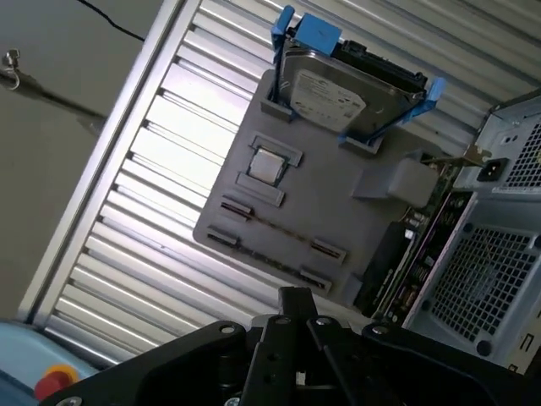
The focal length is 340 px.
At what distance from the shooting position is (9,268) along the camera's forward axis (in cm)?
116.8

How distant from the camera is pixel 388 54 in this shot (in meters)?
0.37

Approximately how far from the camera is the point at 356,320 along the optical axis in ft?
1.24

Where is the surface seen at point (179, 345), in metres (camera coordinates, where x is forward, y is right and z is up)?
(0.104, -0.029, -0.043)

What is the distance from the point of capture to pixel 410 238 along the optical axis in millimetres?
299

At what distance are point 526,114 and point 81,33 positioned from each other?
1.29 metres

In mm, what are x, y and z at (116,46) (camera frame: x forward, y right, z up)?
(1119, -524, 544)

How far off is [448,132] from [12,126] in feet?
4.45

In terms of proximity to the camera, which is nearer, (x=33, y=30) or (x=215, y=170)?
(x=215, y=170)

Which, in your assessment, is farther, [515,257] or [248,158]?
[248,158]

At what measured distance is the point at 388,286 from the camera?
0.982 ft

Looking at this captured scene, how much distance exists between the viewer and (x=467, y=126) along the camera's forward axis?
0.37m

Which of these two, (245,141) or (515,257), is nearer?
(515,257)

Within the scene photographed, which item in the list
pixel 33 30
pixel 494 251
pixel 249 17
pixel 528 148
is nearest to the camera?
pixel 494 251

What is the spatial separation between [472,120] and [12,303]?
4.828 ft

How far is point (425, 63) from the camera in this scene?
369mm

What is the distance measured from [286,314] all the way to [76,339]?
0.36 meters

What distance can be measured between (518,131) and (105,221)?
445 millimetres

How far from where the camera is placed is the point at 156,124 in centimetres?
37.1

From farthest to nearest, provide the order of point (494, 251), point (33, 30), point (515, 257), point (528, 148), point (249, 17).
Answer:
point (33, 30) → point (249, 17) → point (528, 148) → point (494, 251) → point (515, 257)

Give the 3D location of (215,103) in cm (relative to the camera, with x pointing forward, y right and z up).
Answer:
(37.0, -6.1, 11.5)

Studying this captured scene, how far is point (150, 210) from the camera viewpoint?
1.227ft

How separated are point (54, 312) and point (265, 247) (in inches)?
10.03
